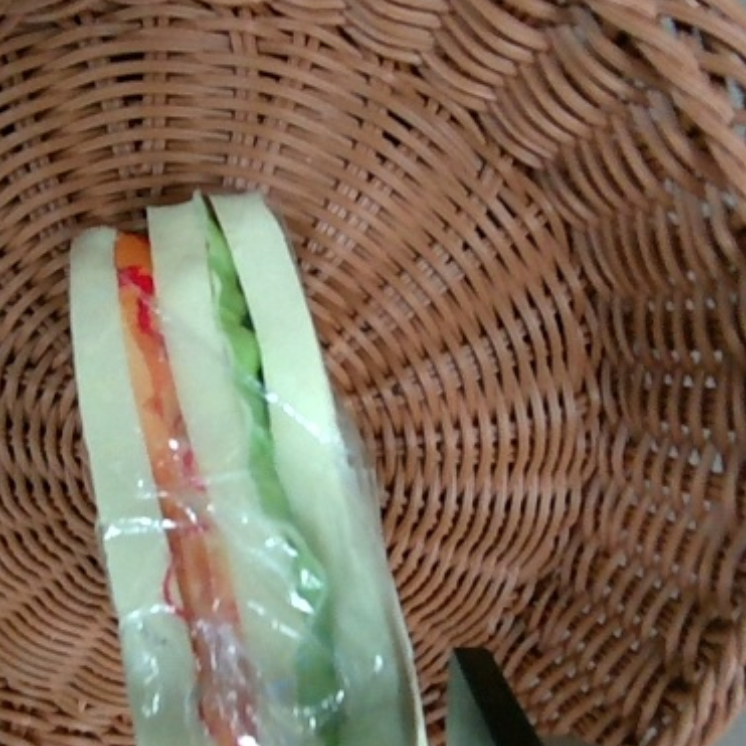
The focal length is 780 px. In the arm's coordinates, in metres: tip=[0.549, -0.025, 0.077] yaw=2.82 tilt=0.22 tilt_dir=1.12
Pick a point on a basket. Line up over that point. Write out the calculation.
Basket: at (523, 135)
Spot straight below the gripper: (227, 658)
Error right in the image ≈ 0.066 m
Error up in the image ≈ 0.100 m
Image right, in the arm's axes = (cos(yaw), sin(yaw)) = (cos(2.82), sin(2.82)) = (-0.949, 0.316)
Image up, in the arm's axes = (-sin(yaw), cos(yaw)) = (-0.316, -0.949)
Move = error right × image right + error up × image up = 0.066 × (-0.949, 0.316) + 0.100 × (-0.316, -0.949) = (-0.094, -0.074) m
New position = tip + move = (0.549, -0.025) + (-0.094, -0.074) = (0.455, -0.099) m
Length of the move = √((-0.094)² + (-0.074)²) = 0.120 m
Lined up before moving (within 0.02 m)? 0.120 ≥ 0.02, so no
